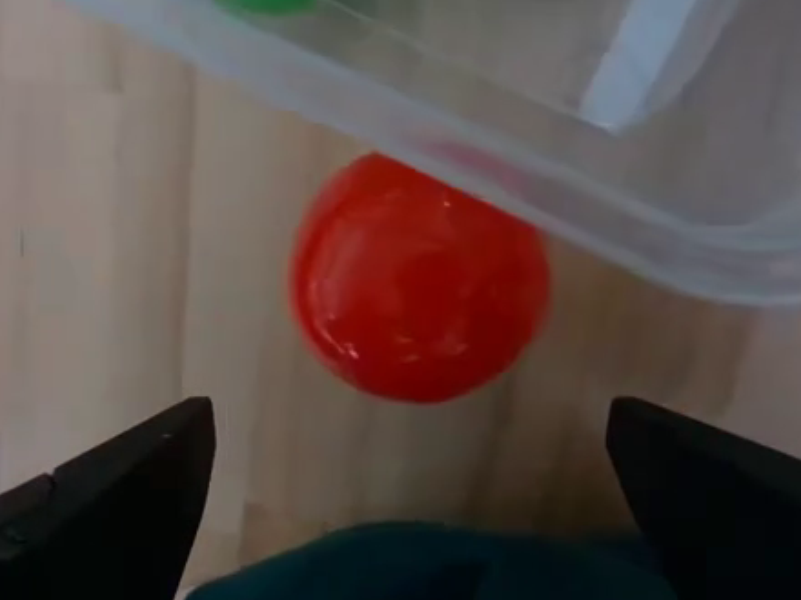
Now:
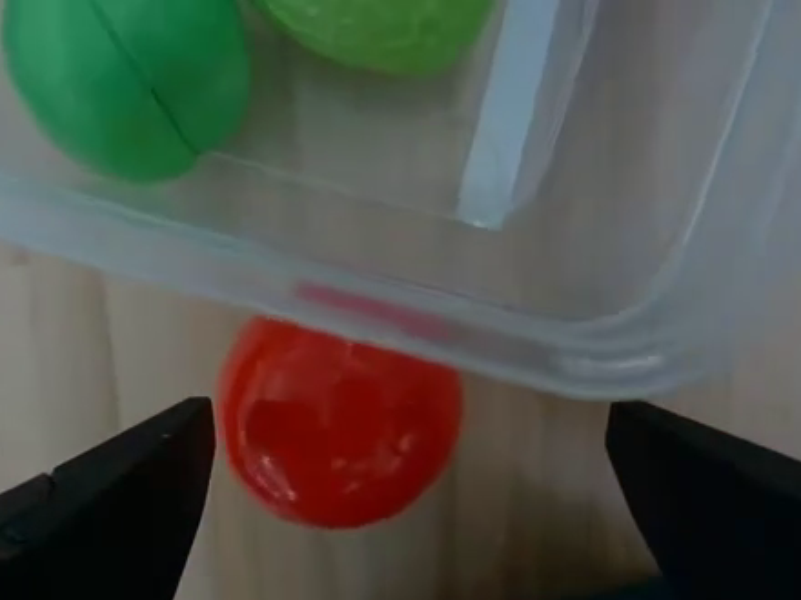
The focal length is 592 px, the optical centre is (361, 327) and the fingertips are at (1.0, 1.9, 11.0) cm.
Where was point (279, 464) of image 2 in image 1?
[344, 324]
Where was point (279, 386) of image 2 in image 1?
[356, 246]
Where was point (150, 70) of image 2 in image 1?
out of view
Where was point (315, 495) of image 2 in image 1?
[375, 360]
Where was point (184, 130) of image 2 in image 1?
out of view
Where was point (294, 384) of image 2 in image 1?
[371, 248]
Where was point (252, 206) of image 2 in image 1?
[366, 55]
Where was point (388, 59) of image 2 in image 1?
out of view
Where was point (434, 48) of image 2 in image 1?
out of view
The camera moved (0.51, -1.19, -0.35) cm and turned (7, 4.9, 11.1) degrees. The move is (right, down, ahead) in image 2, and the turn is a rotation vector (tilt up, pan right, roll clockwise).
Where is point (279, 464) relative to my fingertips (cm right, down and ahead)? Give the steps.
In image 1: (344, 324)
Lens distortion: small
With the camera's turn undone = (344, 324) rotated by (-7, -4.9, -11.1) degrees = (300, 405)
Shift in y = 405 - 464 = -59 px
Pixels from centre = 405 - 327 = 78 px
Depth = (focal length * move down - pixels from centre * move ahead) / shift = (592 * (-1.19) - 78 * (-0.35)) / (-59) = (-704.48 - (-27.3)) / (-59) = -677.18 / (-59) = 11.5 cm
Right of the camera = (x - centre x) * depth / focal length = (279 - 361) * 11.5 / 592 = -1.6 cm
Down from the camera = (y - centre y) * depth / focal length = (464 - 327) * 11.5 / 592 = 2.7 cm
Offset = (right, down, depth) - fingertips = (-1.6, 2.7, 11.5) - (1.0, 1.9, 11.0) = (-2.6, 0.8, 0.5) cm
Between the fingers? maybe
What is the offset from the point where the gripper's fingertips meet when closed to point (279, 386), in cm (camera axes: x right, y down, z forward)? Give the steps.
In image 1: (356, 246)
Lens distortion: small
With the camera's turn undone = (356, 246) rotated by (-7, -4.9, -11.1) degrees = (297, 326)
Shift in y = 326 - 386 = -60 px
Pixels from centre = 326 - 327 = -1 px
Depth = (focal length * move down - pixels from centre * move ahead) / shift = (592 * (-1.19) - (-1) * (-0.35)) / (-60) = (-704.48 - 0.35) / (-60) = -704.83 / (-60) = 11.7 cm
Right of the camera = (x - centre x) * depth / focal length = (279 - 361) * 11.7 / 592 = -1.6 cm
Down from the camera = (y - centre y) * depth / focal length = (386 - 327) * 11.7 / 592 = 1.2 cm
Offset = (right, down, depth) - fingertips = (-1.6, 1.2, 11.7) - (1.0, 1.9, 11.0) = (-2.6, -0.7, 0.7) cm
Between the fingers? maybe
